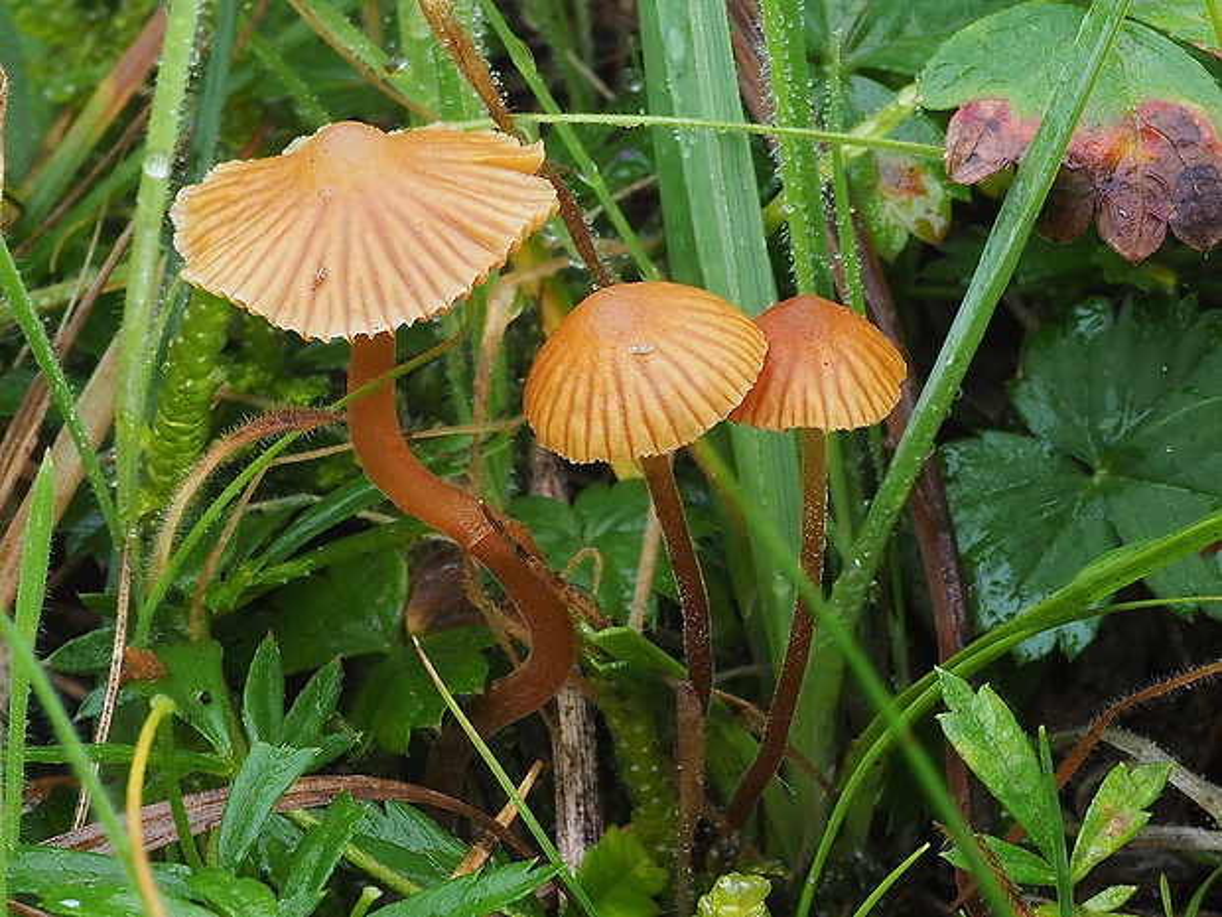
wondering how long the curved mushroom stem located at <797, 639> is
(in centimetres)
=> 2.7
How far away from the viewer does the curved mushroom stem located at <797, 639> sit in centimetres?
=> 13.5
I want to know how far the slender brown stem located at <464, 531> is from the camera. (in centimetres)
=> 13.3
